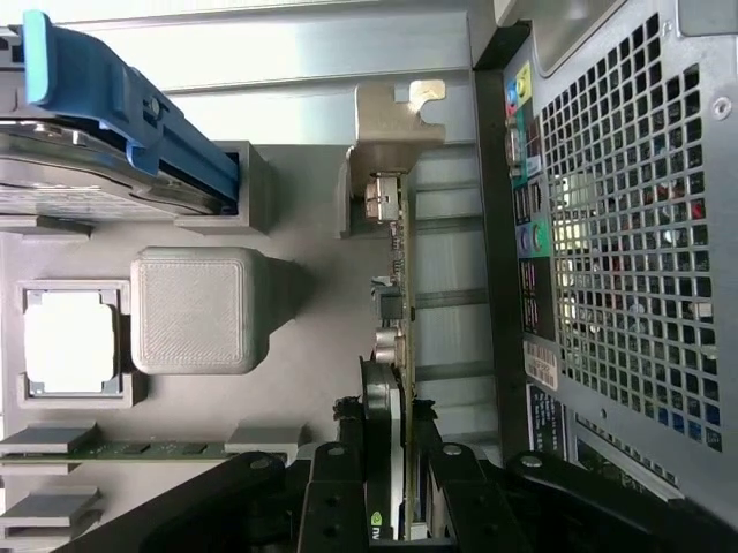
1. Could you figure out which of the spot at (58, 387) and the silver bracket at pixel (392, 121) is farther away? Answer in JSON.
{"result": "spot at (58, 387)"}
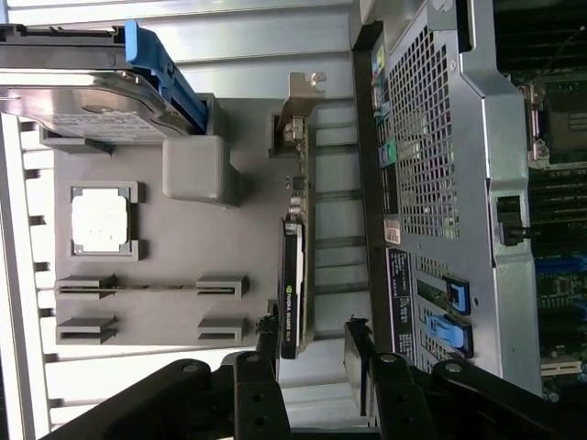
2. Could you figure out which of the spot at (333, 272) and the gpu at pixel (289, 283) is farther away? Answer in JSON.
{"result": "spot at (333, 272)"}
